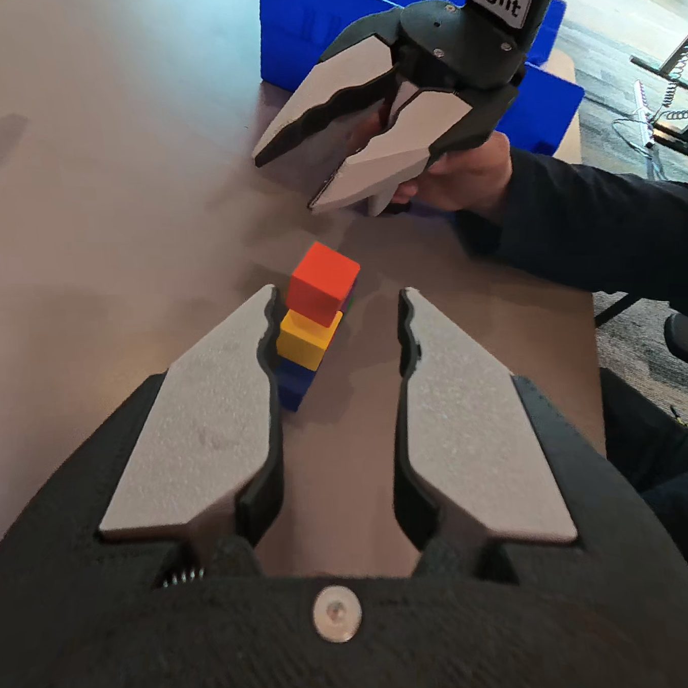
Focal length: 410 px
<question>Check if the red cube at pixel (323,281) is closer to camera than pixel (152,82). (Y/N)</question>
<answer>Y.</answer>
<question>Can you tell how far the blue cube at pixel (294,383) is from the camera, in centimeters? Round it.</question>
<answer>21 centimeters.</answer>
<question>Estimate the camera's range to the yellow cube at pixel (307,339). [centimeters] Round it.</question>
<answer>20 centimeters.</answer>
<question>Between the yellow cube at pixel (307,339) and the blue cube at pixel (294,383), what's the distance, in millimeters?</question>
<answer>29 millimeters.</answer>
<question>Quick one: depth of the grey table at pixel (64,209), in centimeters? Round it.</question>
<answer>26 centimeters.</answer>
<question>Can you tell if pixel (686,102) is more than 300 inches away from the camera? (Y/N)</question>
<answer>N.</answer>
